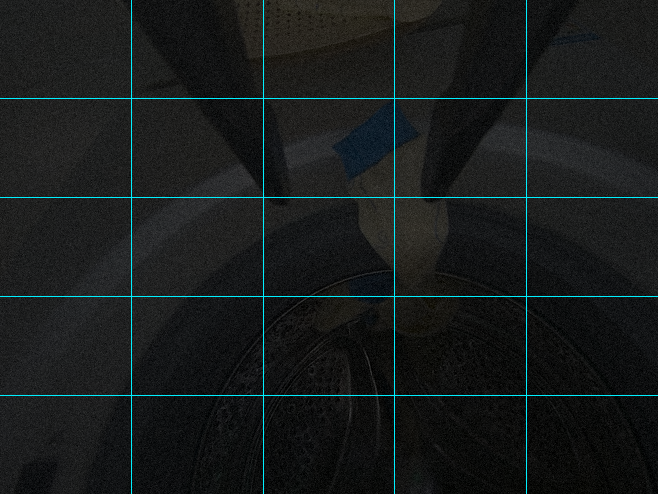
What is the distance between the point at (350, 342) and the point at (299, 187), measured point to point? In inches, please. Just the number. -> 14.1
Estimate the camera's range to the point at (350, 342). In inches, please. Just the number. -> 21.5
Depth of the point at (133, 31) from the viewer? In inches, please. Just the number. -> 17.9
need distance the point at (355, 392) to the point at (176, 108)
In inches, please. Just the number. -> 17.4
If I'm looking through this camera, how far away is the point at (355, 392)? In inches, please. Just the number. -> 20.0
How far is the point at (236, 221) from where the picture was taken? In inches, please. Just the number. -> 9.8
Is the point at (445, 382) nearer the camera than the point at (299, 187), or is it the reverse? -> point at (299, 187)
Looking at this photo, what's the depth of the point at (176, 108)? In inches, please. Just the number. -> 14.4
